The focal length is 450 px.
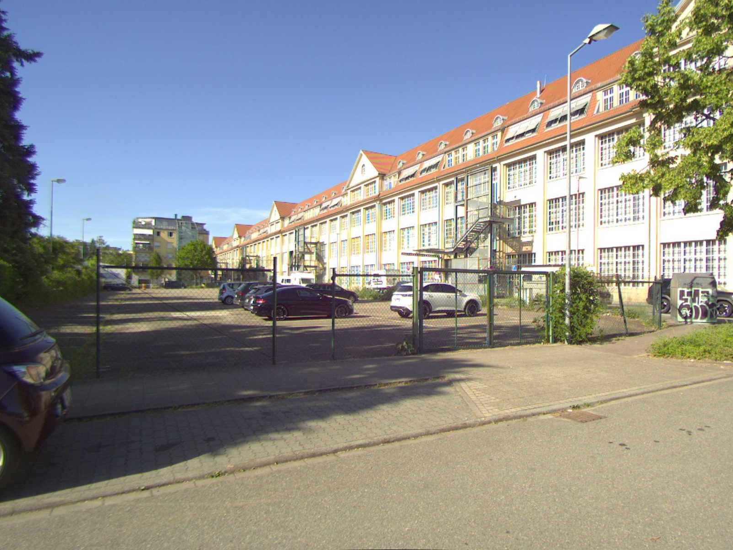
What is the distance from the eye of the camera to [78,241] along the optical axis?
214 ft

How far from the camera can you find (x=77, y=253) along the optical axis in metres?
54.5

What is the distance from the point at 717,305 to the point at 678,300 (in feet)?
17.5

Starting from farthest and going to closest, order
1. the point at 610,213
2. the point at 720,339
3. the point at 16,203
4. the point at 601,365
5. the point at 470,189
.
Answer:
the point at 470,189, the point at 610,213, the point at 16,203, the point at 720,339, the point at 601,365

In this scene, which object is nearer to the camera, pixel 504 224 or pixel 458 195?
pixel 504 224

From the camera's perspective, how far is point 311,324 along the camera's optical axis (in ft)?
54.7

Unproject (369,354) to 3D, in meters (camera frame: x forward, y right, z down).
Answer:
(9.82, 0.07, 1.65)

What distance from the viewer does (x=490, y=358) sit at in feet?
28.2

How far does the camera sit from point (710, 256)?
1253 inches

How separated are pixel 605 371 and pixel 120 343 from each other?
38.2 feet

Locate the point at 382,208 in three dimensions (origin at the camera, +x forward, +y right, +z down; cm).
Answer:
(7793, 291, -1101)

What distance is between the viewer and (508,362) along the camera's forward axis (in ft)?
26.8

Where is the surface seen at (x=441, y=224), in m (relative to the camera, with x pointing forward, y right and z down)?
(61.98, 10.42, -6.76)

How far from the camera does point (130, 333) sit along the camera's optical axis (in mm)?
14420

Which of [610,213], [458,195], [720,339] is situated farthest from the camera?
[458,195]

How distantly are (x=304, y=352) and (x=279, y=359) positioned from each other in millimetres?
911

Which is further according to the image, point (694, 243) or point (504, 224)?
point (504, 224)

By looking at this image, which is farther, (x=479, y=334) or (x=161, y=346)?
(x=479, y=334)

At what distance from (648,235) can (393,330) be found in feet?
101

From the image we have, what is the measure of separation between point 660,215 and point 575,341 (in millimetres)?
30587

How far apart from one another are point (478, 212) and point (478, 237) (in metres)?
2.57

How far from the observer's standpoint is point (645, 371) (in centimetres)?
752

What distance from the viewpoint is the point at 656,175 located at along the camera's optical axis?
11126 millimetres
